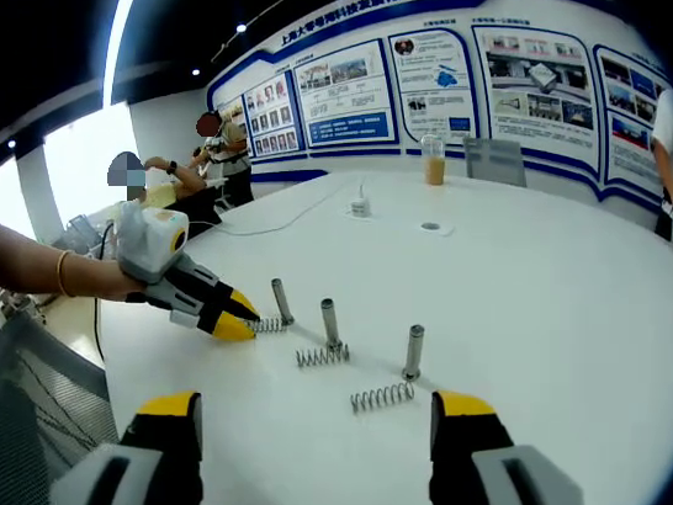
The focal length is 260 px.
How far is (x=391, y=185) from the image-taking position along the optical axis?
2.856 ft

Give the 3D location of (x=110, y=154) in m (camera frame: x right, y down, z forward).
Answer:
(-3.604, -1.723, 2.788)

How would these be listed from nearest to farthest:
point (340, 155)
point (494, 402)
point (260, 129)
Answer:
point (494, 402), point (340, 155), point (260, 129)

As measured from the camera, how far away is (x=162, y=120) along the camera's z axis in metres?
3.366

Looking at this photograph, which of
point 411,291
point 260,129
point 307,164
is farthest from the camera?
point 260,129

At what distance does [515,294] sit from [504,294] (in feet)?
0.060

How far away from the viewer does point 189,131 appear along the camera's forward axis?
3.816m

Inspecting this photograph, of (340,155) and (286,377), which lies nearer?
(286,377)

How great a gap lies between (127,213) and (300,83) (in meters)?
3.050

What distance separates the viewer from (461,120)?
1722mm

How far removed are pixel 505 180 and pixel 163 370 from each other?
184.1 centimetres

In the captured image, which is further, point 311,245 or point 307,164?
point 307,164

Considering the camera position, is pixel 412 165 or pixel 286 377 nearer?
pixel 286 377

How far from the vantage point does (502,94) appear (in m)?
1.382

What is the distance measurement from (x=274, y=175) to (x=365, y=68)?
6.966ft

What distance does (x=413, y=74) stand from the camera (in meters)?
1.762

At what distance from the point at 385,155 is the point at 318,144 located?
0.870 meters

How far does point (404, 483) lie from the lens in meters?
0.119

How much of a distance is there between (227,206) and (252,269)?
2232 millimetres

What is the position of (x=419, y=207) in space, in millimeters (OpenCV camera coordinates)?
(208, -114, 621)

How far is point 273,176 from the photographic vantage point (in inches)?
144.26

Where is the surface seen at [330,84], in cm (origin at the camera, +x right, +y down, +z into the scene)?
(-2.4, -177.1, 231.0)

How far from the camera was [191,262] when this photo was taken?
0.285m
